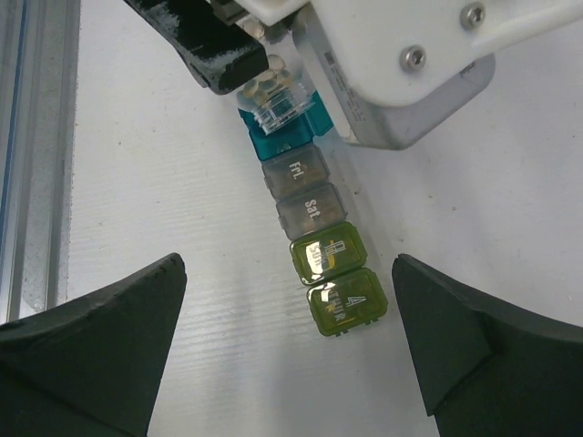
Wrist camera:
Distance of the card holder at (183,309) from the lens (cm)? Not in view.
